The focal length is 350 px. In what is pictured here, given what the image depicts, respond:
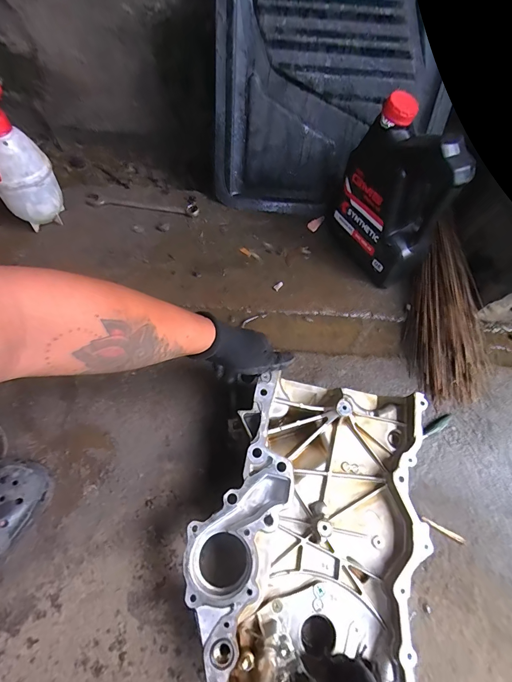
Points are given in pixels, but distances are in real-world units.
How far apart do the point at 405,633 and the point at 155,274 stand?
67.1 cm

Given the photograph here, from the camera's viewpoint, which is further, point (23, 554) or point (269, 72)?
point (269, 72)

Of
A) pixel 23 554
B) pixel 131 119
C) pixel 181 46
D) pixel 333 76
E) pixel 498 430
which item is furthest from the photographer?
pixel 131 119

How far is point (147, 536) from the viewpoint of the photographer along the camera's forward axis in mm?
478

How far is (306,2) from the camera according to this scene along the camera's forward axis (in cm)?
63.4

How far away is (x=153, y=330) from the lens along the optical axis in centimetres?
31.0

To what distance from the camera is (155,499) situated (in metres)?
0.503

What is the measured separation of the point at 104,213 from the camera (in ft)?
2.672

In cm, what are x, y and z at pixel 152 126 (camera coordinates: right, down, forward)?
(-30.0, -62.1, 101.2)

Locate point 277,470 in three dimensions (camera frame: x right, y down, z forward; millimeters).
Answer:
(28, 171, 460)

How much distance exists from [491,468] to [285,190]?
2.232 ft

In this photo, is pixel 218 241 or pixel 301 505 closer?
pixel 301 505

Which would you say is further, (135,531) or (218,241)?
(218,241)

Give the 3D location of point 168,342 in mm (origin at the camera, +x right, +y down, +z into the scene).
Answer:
(-83, 1, 334)

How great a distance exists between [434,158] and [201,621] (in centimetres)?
72.5

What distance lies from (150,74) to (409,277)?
81.1 cm

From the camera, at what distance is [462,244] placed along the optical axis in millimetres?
757

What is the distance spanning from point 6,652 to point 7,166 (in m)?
0.735

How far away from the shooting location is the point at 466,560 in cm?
48.7

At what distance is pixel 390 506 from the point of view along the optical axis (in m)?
0.475

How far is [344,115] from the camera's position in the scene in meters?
0.737

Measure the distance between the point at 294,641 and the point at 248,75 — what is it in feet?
3.053

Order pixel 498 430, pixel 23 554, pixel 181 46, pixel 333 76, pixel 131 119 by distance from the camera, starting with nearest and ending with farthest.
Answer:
pixel 23 554 < pixel 498 430 < pixel 333 76 < pixel 181 46 < pixel 131 119
